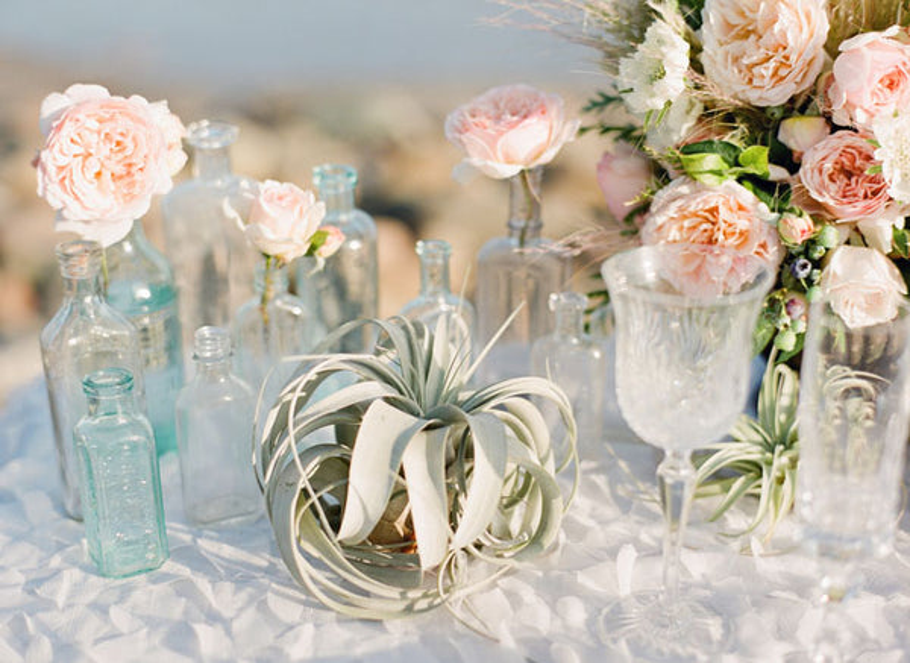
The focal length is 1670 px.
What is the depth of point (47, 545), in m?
0.825
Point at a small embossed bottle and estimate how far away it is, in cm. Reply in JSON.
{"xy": [119, 478], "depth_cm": 78.7}
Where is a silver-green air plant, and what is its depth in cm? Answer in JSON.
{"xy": [410, 472], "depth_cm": 73.9}
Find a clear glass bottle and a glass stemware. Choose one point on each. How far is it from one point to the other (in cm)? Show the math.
Clear glass bottle: at (81, 352), depth ≈ 83.0 cm
Glass stemware: at (678, 405), depth ≈ 70.5 cm
Offset in the image plane ≈ 28.1 cm
Depth offset = 83.0 − 70.5 = 12.5 cm
Straight-line distance = √(offset in the image plane² + depth offset²) = √(28.1² + 12.5²) = 30.8 cm
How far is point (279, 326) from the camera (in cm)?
88.8
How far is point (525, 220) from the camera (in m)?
0.926
